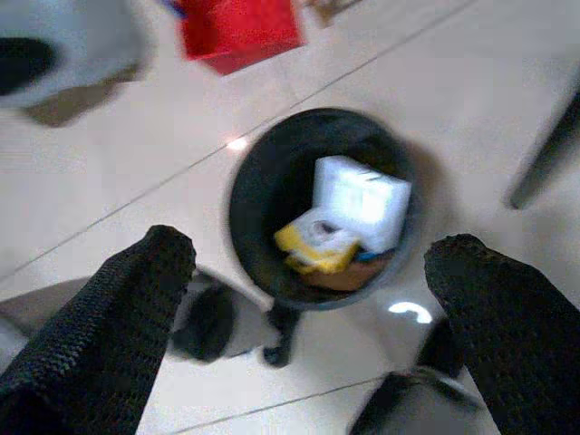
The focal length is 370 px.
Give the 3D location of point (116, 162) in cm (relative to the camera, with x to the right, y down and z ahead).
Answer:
(-45.6, -13.5, 97.0)

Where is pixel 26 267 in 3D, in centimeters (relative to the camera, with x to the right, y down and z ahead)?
(-78.0, 16.2, 108.9)

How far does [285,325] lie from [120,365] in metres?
0.591

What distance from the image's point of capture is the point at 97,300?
65mm

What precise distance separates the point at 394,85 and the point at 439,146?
14.5 centimetres

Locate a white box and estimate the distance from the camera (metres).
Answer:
(359, 201), 0.529 metres

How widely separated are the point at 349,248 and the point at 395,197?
10.8 cm

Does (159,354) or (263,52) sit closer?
(159,354)

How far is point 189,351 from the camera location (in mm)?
378

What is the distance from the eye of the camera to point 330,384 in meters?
0.654

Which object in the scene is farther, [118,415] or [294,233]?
[294,233]

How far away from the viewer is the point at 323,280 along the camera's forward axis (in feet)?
1.831

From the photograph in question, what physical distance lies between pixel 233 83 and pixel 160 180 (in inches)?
11.51

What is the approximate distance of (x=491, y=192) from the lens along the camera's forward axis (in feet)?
1.893

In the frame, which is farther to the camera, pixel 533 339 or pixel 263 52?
pixel 263 52

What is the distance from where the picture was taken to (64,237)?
1030 mm

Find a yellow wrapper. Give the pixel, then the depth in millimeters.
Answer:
[314,249], 562 millimeters

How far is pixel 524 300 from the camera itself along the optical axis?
68 mm

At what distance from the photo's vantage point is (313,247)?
0.562 meters
